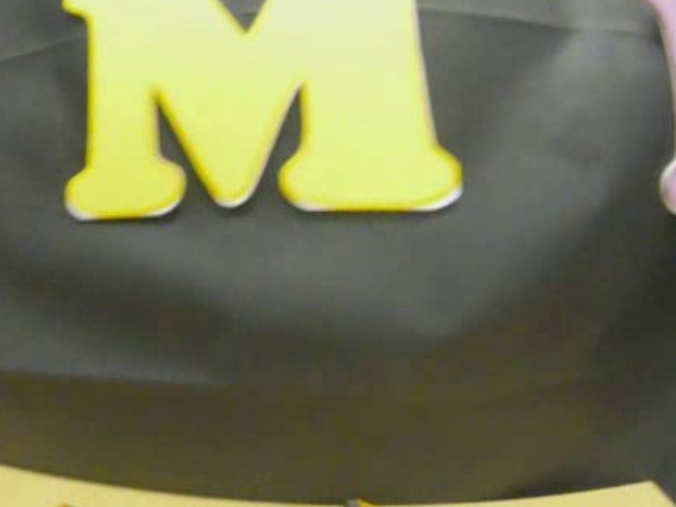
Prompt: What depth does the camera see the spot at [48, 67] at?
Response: Roughly 16.8 in.

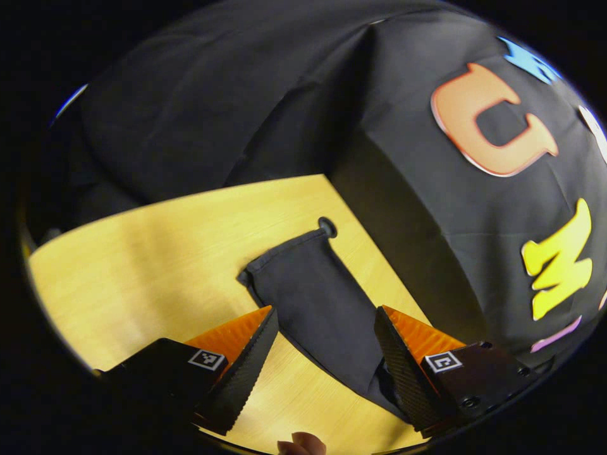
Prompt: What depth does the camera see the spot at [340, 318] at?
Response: Roughly 11.1 in.

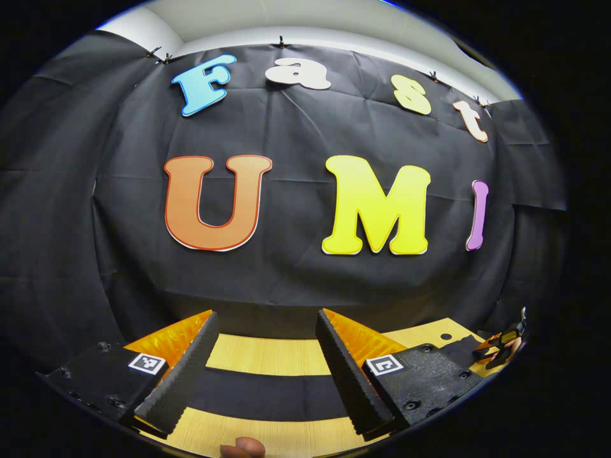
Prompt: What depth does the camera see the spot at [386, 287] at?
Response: Roughly 21.2 in.

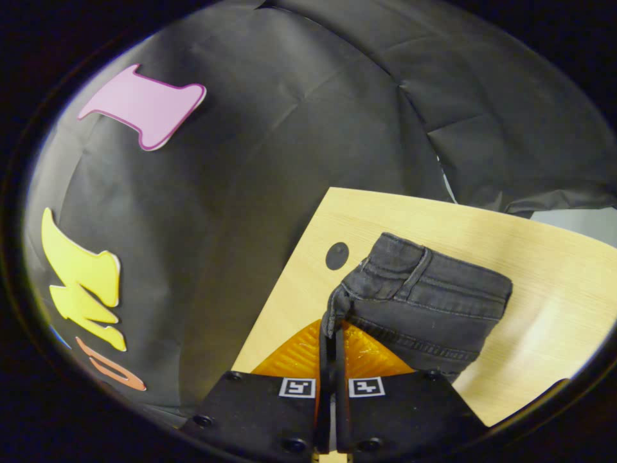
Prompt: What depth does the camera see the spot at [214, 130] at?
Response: Roughly 13.3 in.

